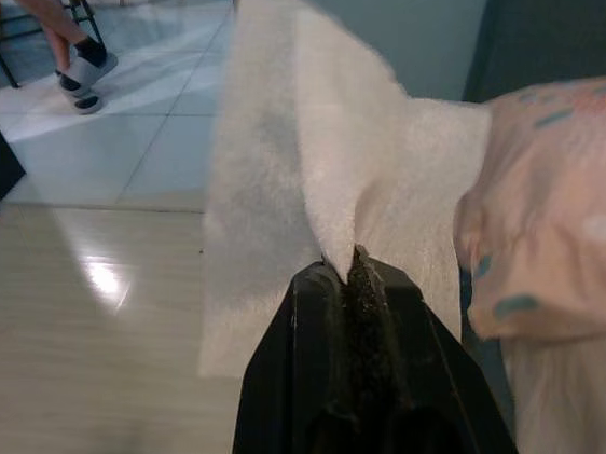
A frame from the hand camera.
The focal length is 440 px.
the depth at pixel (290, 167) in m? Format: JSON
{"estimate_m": 0.113}

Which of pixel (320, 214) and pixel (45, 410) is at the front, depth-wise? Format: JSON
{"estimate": "pixel (320, 214)"}

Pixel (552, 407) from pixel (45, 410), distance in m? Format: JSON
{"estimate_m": 0.859}

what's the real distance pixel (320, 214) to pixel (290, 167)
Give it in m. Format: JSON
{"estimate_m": 0.025}

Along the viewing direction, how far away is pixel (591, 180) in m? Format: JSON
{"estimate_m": 0.377}

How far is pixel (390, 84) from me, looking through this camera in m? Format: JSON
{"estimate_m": 0.132}

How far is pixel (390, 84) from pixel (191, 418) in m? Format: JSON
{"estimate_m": 0.832}

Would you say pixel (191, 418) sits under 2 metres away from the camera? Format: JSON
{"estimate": true}

